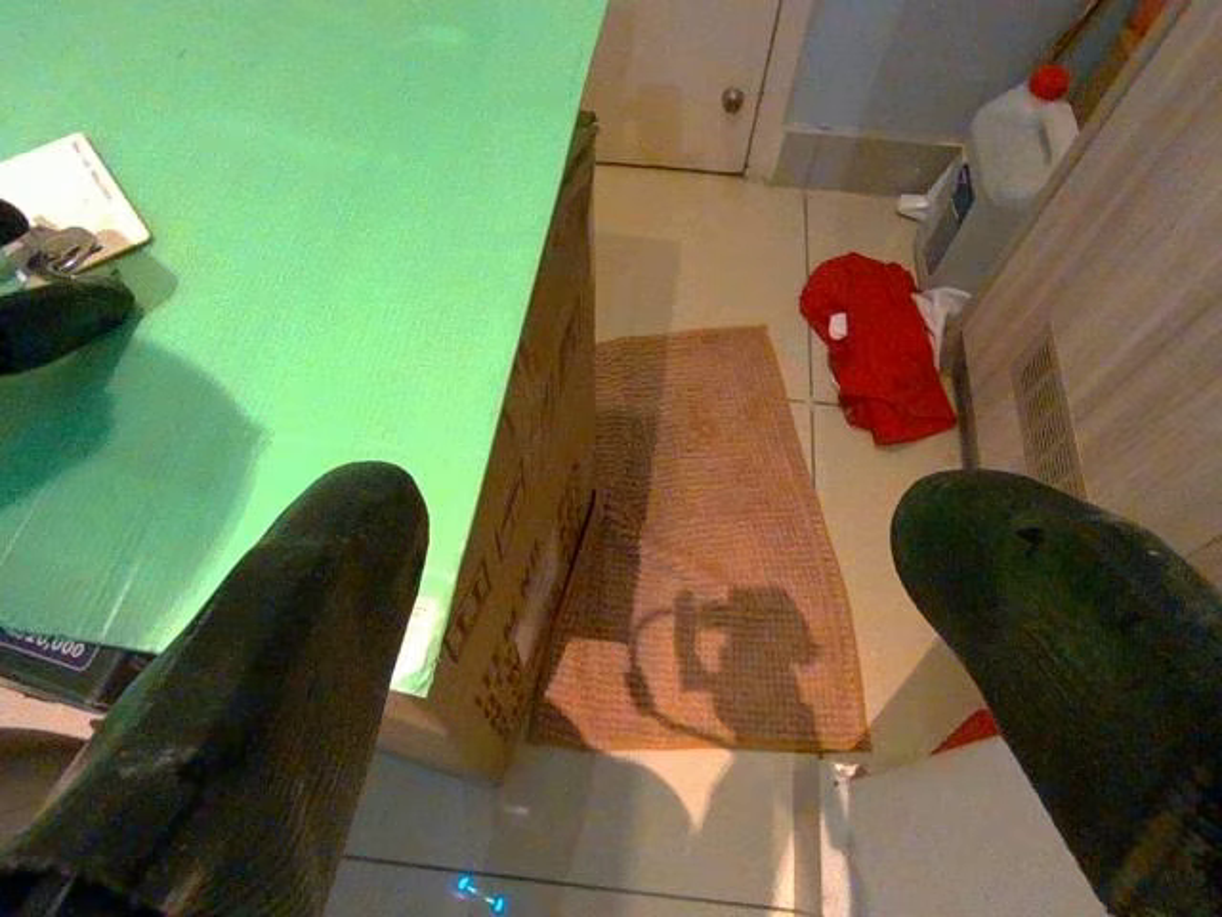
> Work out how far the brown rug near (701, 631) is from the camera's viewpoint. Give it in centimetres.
81.5 cm.
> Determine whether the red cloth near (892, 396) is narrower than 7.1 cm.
No.
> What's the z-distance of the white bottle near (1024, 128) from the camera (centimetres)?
81.7 cm.
